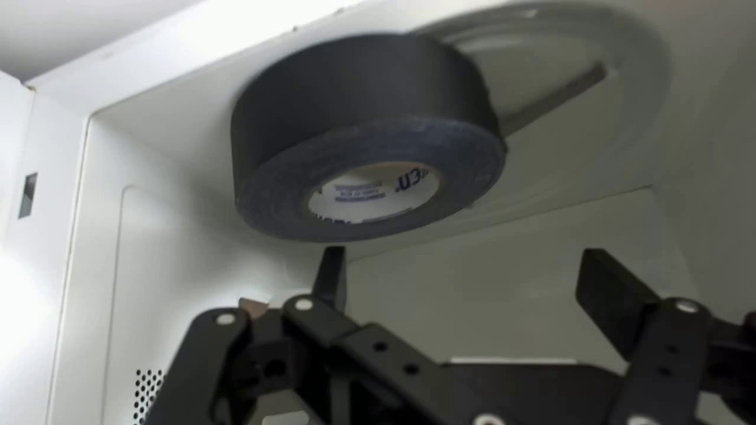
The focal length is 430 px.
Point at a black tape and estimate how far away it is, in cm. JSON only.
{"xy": [369, 139], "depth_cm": 19.6}
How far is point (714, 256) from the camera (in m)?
0.358
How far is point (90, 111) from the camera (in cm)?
22.6
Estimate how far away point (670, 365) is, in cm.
8.5
